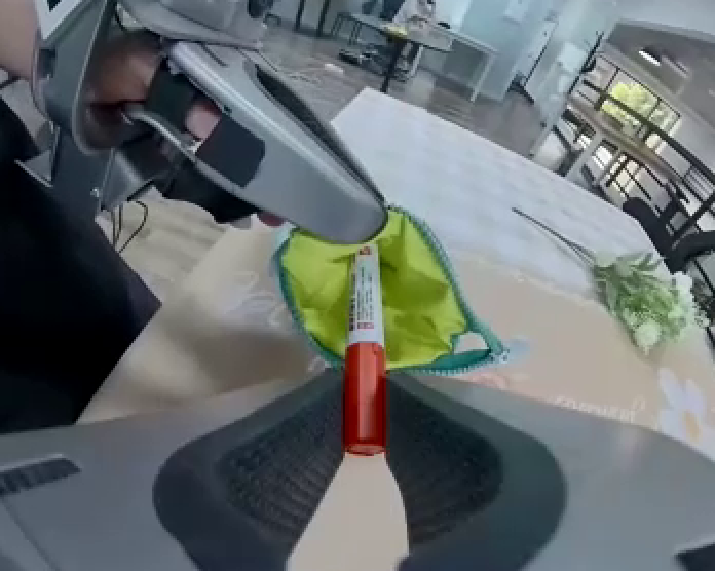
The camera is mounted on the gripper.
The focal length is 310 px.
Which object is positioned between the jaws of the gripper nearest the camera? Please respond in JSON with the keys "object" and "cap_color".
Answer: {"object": "marker", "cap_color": "red"}
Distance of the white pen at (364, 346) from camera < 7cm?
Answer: no
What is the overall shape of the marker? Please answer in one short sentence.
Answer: The marker is long and cylindrical.
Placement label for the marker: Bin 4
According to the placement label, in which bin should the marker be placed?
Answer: Bin 4
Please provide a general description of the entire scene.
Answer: The photo shows an indoor room in which a marker is held near an open zippered pouch on a covered table, with a second gripper device at the pouch. A sprig of pale flowers with green leaves lies on the table to the right. Further tables and a bright window are visible in the background.
